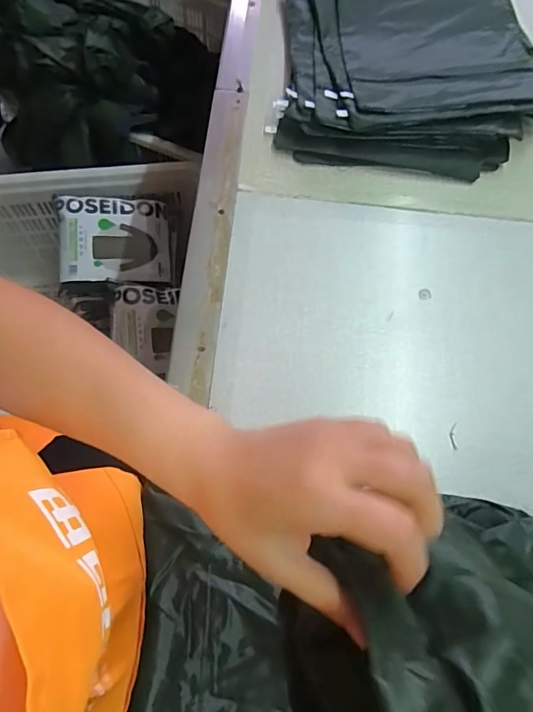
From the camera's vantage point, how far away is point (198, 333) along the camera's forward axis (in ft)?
1.703

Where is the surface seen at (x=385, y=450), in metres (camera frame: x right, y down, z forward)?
(0.054, 0.043, 0.215)

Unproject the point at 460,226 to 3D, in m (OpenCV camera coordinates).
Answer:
(0.245, -0.164, 0.605)

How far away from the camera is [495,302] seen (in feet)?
1.869

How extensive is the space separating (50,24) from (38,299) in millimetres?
1013

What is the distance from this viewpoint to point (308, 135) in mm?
604

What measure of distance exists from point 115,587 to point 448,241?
0.530 meters

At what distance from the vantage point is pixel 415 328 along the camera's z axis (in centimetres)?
55.0

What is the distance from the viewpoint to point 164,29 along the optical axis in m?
1.161

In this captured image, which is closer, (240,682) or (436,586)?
(436,586)

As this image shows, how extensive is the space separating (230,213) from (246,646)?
468mm

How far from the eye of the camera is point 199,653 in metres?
0.400

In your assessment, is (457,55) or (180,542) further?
(457,55)

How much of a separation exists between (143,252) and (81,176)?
229mm

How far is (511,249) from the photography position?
23.77 inches

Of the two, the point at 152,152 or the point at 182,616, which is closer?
the point at 182,616

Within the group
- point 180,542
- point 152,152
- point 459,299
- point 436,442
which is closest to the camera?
point 180,542

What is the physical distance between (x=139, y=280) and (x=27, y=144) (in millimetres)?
453

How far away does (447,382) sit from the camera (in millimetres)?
524

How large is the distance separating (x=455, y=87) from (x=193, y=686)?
75.0 cm

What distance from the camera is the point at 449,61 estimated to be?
67.0 centimetres

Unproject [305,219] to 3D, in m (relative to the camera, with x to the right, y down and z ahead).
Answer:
(0.048, -0.171, 0.585)

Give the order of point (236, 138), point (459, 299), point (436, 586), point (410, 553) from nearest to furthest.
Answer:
point (410, 553), point (436, 586), point (459, 299), point (236, 138)
